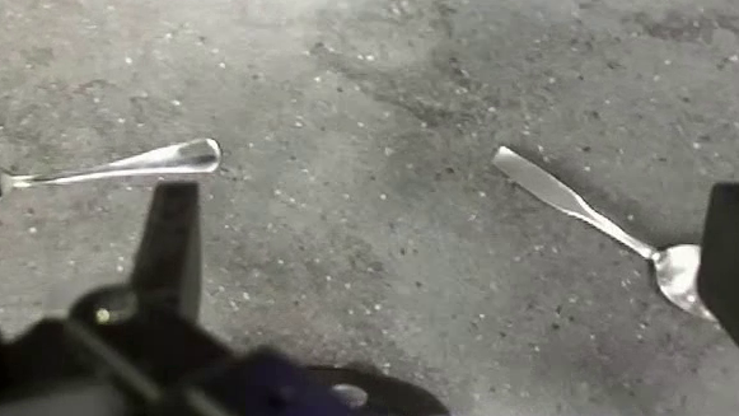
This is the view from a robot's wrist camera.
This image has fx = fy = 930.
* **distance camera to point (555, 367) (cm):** 62
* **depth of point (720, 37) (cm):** 54
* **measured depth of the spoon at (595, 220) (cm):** 58
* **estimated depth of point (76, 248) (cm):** 58
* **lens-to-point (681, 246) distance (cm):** 58
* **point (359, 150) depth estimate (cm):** 56
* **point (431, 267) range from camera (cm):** 59
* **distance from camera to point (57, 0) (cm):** 53
